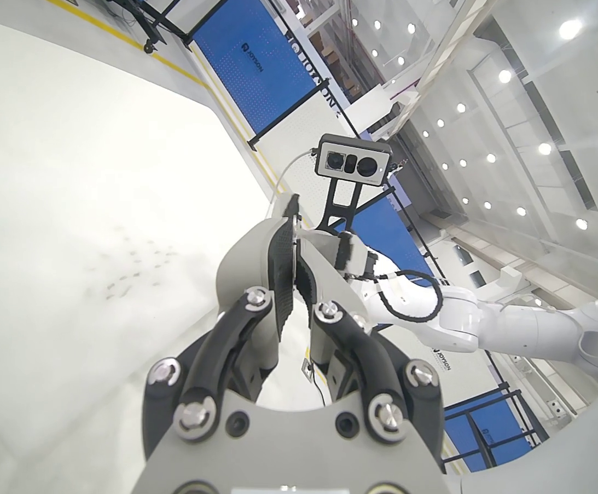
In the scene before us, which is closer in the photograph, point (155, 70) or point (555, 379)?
point (155, 70)

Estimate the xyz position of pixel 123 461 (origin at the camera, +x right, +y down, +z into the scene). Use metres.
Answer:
(-0.127, 0.156, 0.178)

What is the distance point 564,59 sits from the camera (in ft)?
9.348

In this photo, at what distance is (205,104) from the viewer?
2723 mm

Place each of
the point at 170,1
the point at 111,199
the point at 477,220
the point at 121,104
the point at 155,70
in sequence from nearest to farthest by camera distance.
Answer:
the point at 111,199 → the point at 121,104 → the point at 155,70 → the point at 170,1 → the point at 477,220

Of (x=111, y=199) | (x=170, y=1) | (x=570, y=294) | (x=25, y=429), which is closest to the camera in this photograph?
(x=25, y=429)

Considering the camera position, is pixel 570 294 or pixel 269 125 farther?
pixel 570 294

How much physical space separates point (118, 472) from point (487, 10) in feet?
17.183

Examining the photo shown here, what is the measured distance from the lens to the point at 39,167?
217 millimetres

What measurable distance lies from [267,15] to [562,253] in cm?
606.7

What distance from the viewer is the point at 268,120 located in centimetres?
309.1

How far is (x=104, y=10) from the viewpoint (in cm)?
184.4

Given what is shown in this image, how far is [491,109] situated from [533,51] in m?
1.337

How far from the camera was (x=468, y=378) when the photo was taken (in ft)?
11.074

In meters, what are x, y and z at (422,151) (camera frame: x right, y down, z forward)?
(3.045, -2.359, 6.383)

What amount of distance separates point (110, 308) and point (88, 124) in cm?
22.5

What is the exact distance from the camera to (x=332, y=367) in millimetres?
87

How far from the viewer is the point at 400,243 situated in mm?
3122

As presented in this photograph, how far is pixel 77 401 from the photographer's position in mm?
170

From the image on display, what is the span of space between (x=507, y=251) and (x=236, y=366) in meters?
7.048

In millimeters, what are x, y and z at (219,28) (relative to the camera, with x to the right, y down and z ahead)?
(-930, -2559, 2904)

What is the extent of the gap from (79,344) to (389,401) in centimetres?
22.7

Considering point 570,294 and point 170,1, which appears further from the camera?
point 570,294
